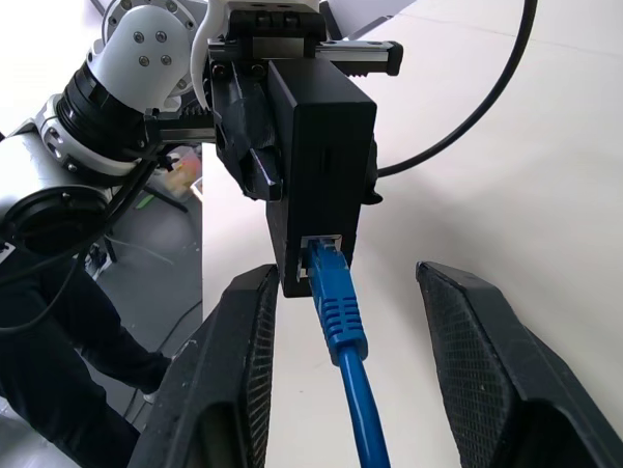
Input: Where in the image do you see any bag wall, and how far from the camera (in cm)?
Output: I can't see the bag wall here.
